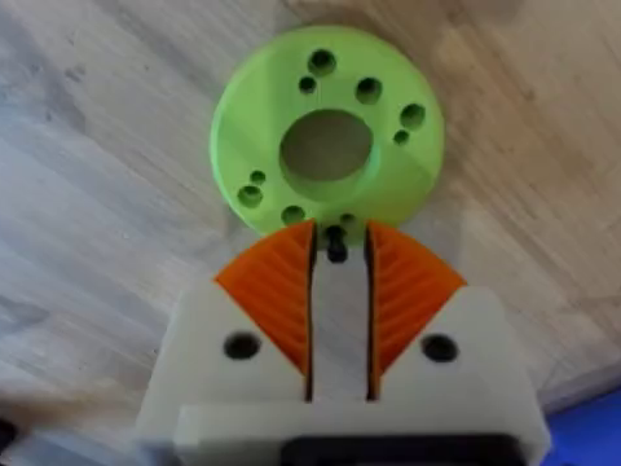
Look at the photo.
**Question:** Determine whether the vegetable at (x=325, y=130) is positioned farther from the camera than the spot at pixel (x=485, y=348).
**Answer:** Yes.

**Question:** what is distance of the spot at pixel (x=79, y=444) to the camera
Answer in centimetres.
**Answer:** 28.6

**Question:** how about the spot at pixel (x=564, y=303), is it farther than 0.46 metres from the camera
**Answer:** No.

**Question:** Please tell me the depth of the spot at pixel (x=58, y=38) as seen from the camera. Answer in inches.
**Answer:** 6.8

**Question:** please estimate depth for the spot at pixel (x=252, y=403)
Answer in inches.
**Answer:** 4.6

